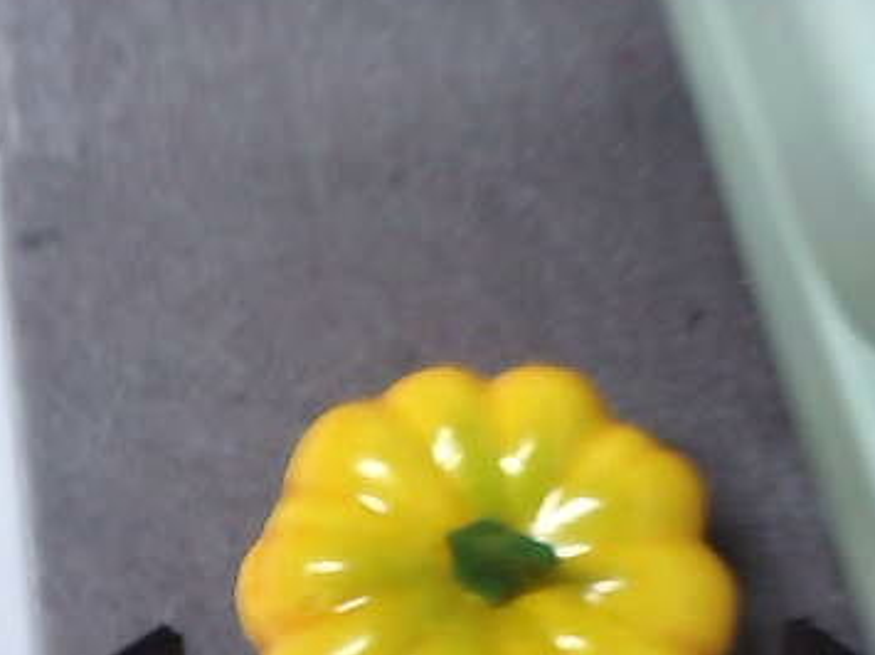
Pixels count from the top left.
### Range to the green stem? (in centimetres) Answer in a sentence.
I'd estimate 16.0 centimeters.

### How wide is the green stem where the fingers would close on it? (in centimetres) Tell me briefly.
About 1.0 centimeters.

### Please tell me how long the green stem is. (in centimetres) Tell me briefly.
1.6 centimeters, roughly.

